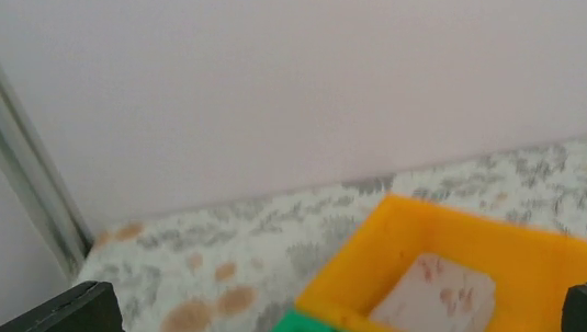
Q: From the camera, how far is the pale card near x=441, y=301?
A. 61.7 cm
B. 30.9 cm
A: B
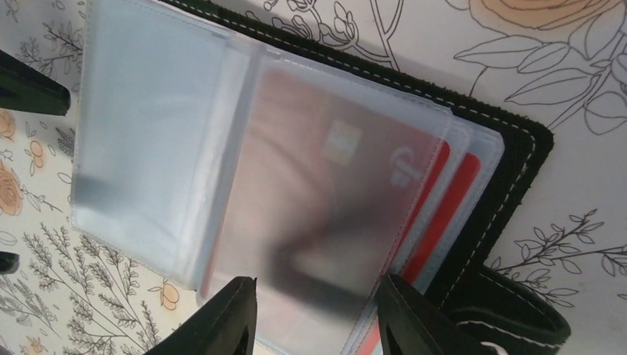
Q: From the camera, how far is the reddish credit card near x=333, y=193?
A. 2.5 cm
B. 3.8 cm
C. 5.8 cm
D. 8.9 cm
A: D
